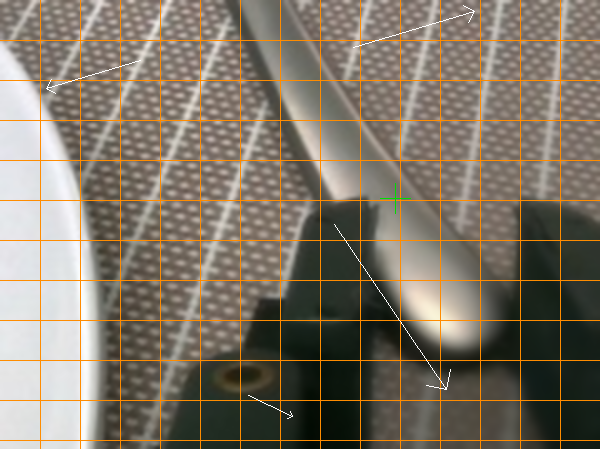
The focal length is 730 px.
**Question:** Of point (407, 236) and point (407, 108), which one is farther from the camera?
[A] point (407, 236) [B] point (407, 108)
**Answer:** [B]

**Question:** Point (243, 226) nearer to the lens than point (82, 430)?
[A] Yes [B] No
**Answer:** [B]

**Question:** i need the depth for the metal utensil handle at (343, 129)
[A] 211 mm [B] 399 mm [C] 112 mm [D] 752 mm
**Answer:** [C]

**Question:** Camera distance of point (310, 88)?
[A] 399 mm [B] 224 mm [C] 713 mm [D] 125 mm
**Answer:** [D]

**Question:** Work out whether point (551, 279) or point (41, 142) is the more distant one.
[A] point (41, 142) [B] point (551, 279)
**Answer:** [A]

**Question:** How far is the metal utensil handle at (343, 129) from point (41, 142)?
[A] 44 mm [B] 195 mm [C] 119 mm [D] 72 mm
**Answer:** [A]

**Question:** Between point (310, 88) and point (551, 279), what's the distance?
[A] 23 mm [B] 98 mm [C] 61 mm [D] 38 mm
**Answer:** [C]

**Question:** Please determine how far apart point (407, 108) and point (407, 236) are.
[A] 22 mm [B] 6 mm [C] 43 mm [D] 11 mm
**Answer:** [C]

